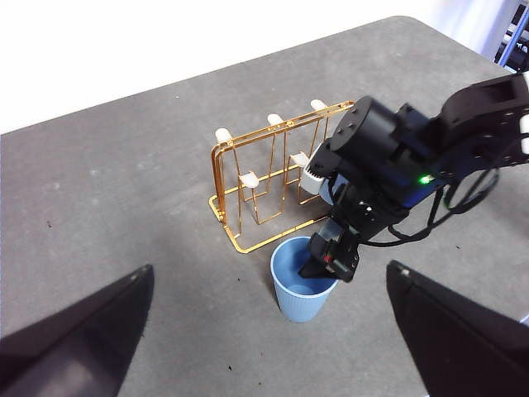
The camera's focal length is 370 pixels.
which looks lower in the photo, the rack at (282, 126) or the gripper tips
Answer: the gripper tips
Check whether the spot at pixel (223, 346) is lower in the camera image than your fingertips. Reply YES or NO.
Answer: YES
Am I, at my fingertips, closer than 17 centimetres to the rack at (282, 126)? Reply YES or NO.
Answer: NO
